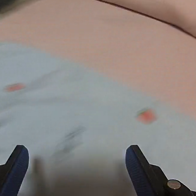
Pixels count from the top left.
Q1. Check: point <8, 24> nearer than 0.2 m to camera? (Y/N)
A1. N

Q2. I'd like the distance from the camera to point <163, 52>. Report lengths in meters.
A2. 0.324 m

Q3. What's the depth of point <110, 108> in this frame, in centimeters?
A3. 23.3 cm

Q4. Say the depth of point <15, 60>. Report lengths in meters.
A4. 0.278 m

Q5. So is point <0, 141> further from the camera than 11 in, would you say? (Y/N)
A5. N

